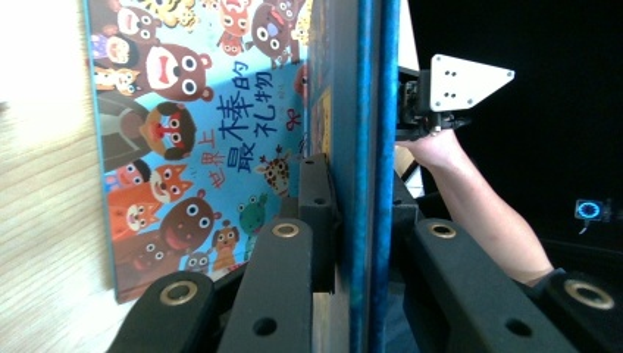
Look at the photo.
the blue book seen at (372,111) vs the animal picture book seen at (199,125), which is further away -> animal picture book
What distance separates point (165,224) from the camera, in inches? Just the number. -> 10
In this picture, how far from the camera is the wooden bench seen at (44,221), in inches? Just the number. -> 8
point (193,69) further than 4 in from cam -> yes
